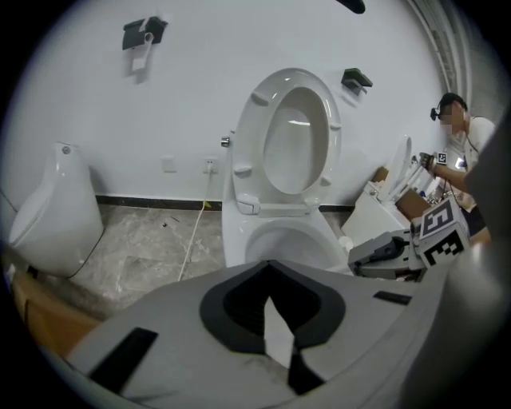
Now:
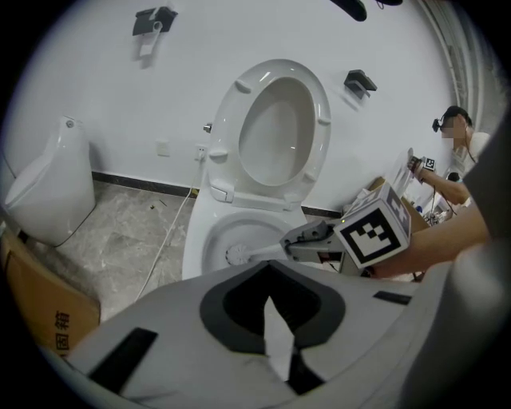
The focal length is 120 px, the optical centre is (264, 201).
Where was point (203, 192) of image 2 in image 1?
[227, 207]
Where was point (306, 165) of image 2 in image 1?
[324, 170]
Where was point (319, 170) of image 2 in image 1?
[333, 172]
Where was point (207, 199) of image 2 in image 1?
[233, 213]
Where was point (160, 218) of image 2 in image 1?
[175, 235]
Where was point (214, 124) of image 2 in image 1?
[232, 138]
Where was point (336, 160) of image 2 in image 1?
[340, 157]
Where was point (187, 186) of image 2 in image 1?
[198, 199]
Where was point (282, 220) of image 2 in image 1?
[307, 225]
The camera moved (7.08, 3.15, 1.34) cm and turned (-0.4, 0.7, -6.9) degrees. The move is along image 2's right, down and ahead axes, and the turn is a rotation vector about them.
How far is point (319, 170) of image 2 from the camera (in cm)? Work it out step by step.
Match in image 1: (333, 172)
Lens distortion: too large to triangulate
Estimated depth ≈ 37.6 cm
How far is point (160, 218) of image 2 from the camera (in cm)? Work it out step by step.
Match in image 1: (175, 235)
Lens distortion: too large to triangulate
Estimated depth ≈ 60.0 cm
